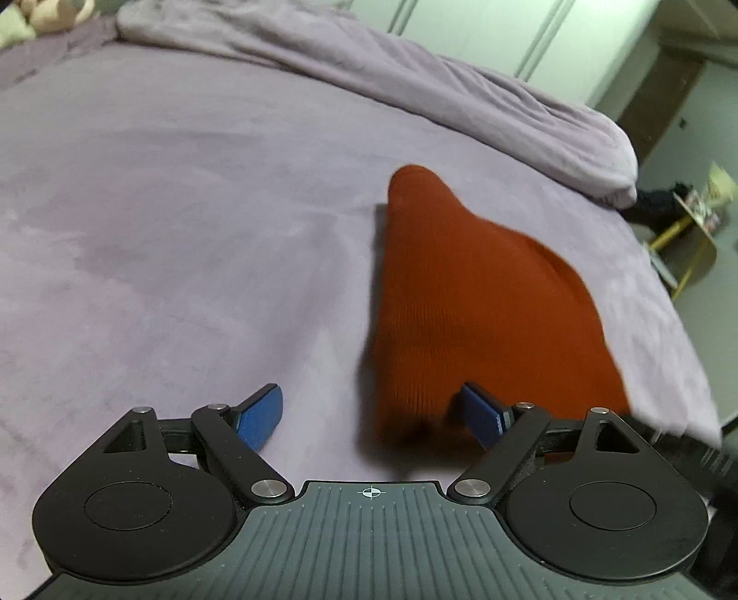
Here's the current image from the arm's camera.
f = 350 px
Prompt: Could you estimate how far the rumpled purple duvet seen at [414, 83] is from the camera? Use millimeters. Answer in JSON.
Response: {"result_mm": 601}

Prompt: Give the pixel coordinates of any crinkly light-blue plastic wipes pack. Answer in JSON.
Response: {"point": null}

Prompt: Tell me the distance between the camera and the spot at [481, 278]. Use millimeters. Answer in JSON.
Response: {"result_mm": 216}

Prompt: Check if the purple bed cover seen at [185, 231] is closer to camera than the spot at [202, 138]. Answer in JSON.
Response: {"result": true}

